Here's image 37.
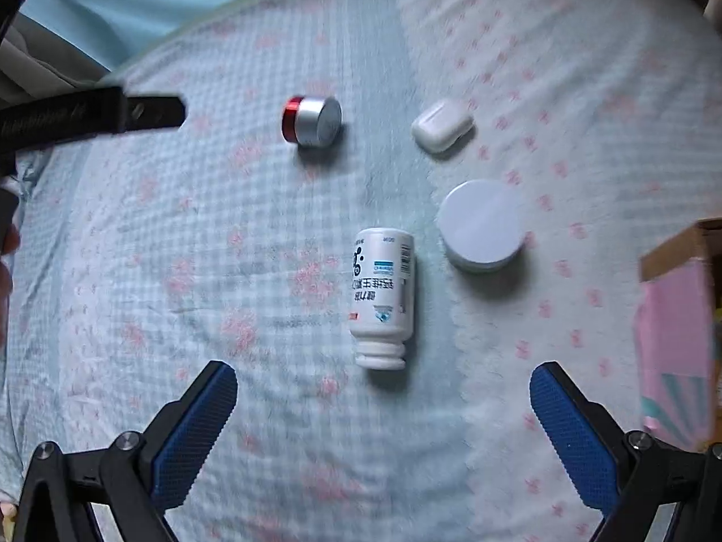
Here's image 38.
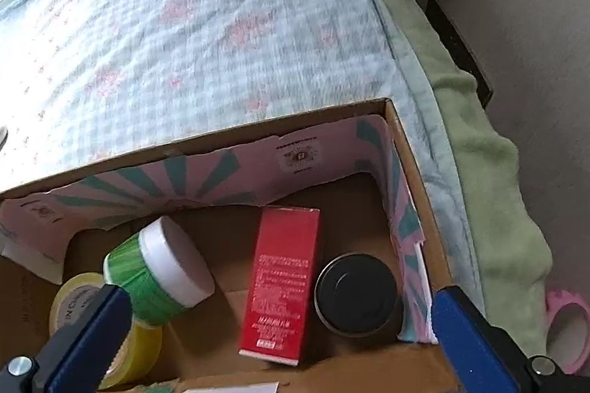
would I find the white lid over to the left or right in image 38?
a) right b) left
b
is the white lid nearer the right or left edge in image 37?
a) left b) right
b
